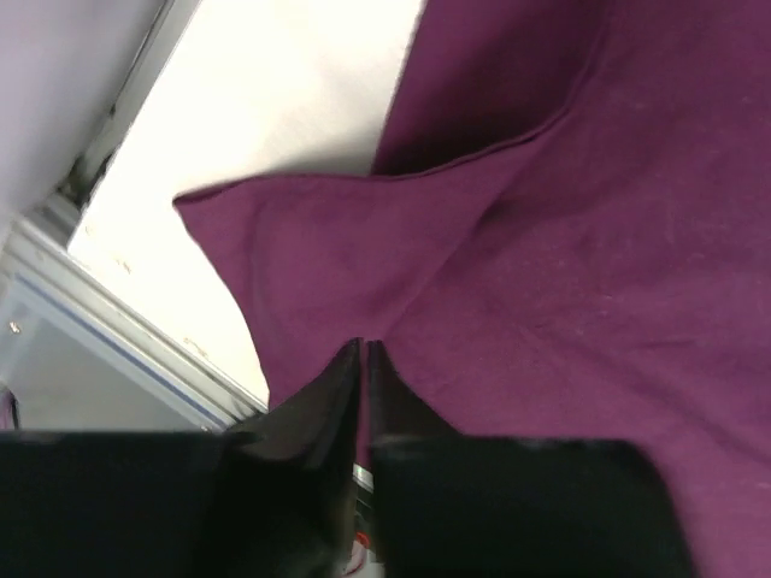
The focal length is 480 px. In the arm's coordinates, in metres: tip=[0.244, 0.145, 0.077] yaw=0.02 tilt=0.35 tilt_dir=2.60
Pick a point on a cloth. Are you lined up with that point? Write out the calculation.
Cloth: at (552, 246)
Spot straight below the gripper: (414, 250)
Gap right in the picture ≈ 0.051 m
Gap up in the picture ≈ 0.009 m
Picture right, in the arm's axes = (cos(yaw), sin(yaw)) = (cos(0.02), sin(0.02)) = (1.000, 0.020)
Picture up, in the arm's axes = (-sin(yaw), cos(yaw)) = (-0.020, 1.000)
Move = gap right * picture right + gap up * picture up = 0.051 * (1.000, 0.020) + 0.009 * (-0.020, 1.000) = (0.051, 0.010) m
Target = tip + move = (0.244, 0.145) + (0.051, 0.010) = (0.295, 0.155) m
Length of the move = sqrt(0.051^2 + 0.010^2) = 0.052 m
Lined up (within 0.02 m)? 0.052 >= 0.02, so no
